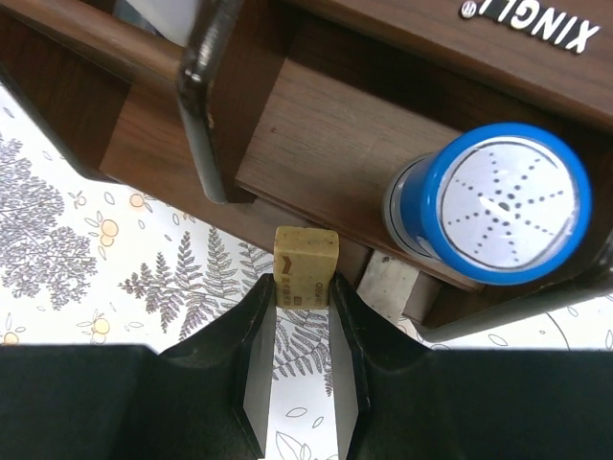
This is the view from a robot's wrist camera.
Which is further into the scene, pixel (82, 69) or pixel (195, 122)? Pixel (82, 69)
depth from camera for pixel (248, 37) About 9.4 cm
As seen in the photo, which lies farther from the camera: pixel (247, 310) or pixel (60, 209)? Pixel (60, 209)
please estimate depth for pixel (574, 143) About 10.1 cm
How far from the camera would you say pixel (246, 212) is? About 17.4 cm
